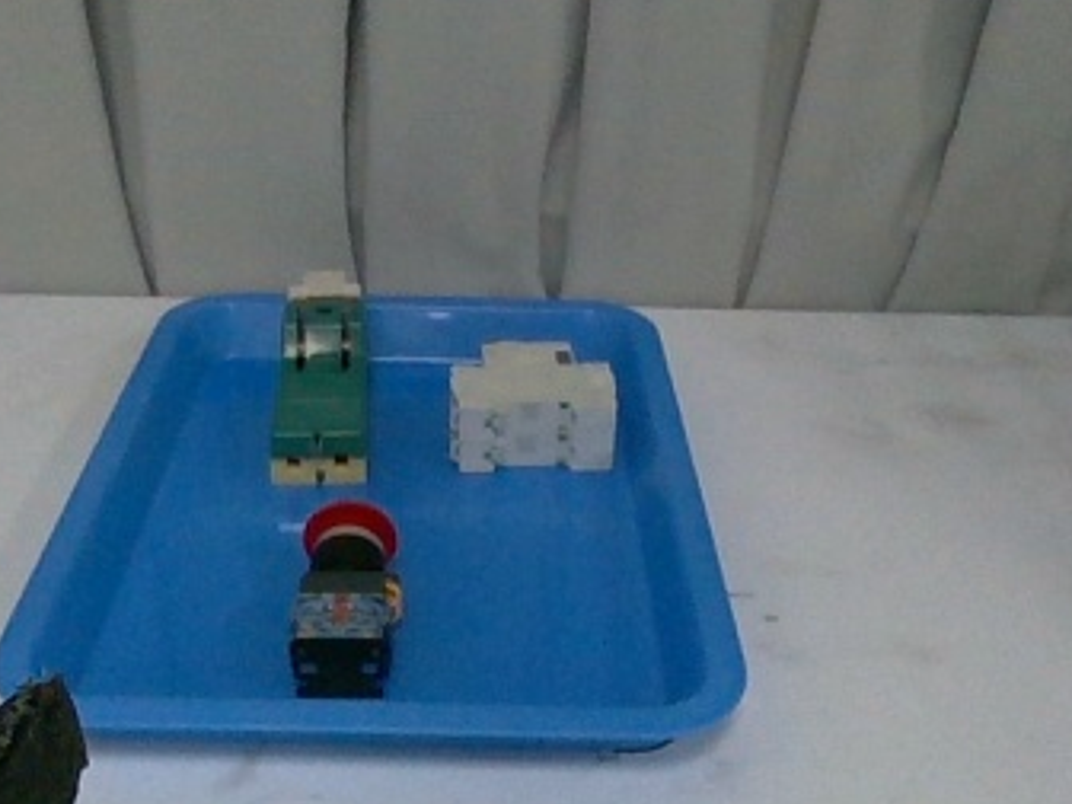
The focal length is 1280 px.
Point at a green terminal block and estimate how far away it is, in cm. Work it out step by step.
Location: (320, 394)
Edges: (279, 379), (368, 379)
Size in pixels = 368 - 279 = 89 px
Real size ≈ 4.4 cm
Depth = focal length × real size / size in pixels = 1280 × 4.4 / 89 = 63.3 cm
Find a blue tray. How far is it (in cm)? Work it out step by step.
Location: (569, 620)
Edges: (62, 514), (706, 529)
Size in pixels = √((706 - 62)² + (529 - 514)²) = 644 px
Real size ≈ 26.2 cm
Depth = focal length × real size / size in pixels = 1280 × 26.2 / 644 = 52.1 cm
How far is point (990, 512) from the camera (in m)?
0.592
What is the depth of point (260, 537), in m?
0.558
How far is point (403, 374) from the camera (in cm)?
70.2
